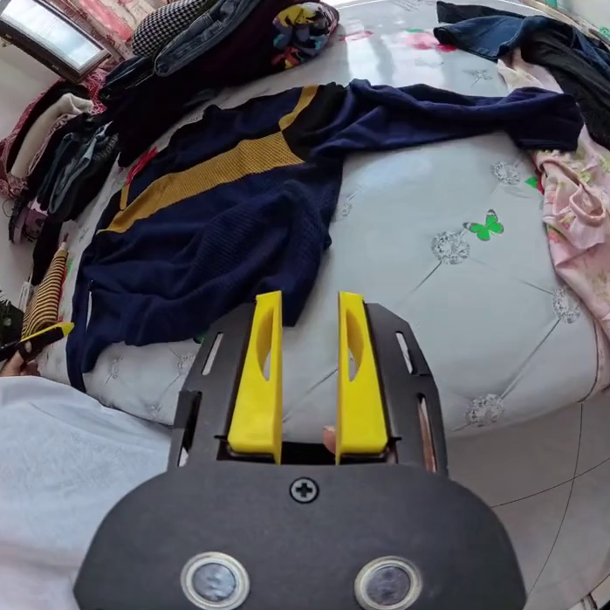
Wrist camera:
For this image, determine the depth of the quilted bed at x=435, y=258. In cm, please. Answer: ~18.5 cm
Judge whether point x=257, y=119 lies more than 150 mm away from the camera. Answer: Yep
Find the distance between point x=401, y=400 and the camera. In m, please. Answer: ~0.070 m
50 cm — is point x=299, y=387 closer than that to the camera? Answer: Yep
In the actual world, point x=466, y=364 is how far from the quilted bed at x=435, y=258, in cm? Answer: ~8.8 cm
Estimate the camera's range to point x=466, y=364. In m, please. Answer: ~0.158 m
